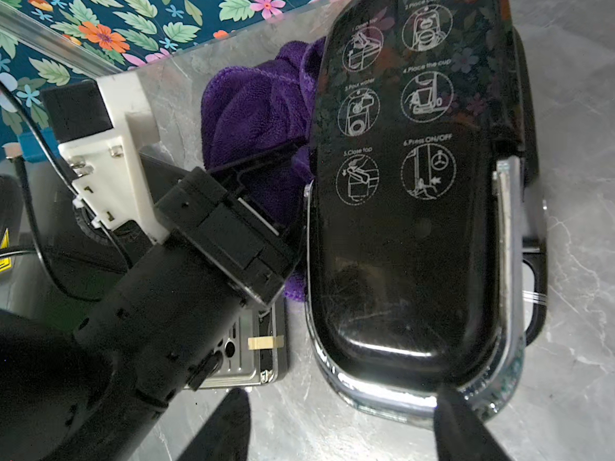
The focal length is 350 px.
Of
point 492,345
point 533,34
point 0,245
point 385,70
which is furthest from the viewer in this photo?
point 533,34

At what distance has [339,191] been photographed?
0.163 meters

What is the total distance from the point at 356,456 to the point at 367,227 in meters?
0.318

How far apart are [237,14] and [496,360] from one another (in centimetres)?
64.3

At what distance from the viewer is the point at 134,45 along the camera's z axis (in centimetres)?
73.2

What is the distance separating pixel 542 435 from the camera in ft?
0.966

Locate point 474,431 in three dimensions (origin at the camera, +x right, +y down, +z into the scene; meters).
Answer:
(0.036, 0.040, 0.076)

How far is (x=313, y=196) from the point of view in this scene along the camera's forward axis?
17.3cm

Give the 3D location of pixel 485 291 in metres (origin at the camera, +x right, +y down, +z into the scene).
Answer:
(0.066, 0.021, 0.128)

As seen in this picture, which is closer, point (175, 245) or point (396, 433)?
point (175, 245)

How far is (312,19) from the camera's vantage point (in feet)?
1.736

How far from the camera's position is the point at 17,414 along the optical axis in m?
0.109

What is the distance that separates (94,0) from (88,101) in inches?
23.61

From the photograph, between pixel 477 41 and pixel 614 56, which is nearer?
pixel 477 41

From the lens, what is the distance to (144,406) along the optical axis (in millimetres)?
153

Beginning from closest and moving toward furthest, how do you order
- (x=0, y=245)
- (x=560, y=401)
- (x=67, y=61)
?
(x=0, y=245)
(x=560, y=401)
(x=67, y=61)

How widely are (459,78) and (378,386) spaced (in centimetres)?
12.3

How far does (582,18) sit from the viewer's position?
1.058ft

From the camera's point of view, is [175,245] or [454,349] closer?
[454,349]

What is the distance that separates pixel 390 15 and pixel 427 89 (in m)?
0.047

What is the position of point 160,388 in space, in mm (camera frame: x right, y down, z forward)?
(-61, 61, 157)

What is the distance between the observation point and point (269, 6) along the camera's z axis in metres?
0.573

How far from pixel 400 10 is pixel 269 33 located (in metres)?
0.475
